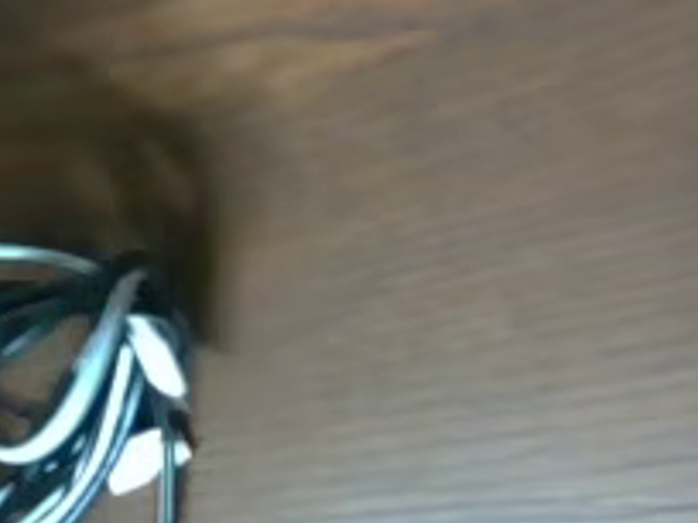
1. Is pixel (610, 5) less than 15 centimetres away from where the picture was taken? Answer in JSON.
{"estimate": false}
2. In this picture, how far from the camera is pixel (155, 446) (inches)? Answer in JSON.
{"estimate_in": 11}
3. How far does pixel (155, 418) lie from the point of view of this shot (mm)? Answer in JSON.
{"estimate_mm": 279}
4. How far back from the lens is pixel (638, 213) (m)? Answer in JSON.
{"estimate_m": 0.27}
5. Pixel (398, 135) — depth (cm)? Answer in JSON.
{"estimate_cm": 29}
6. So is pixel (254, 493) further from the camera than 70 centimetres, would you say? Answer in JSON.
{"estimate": false}
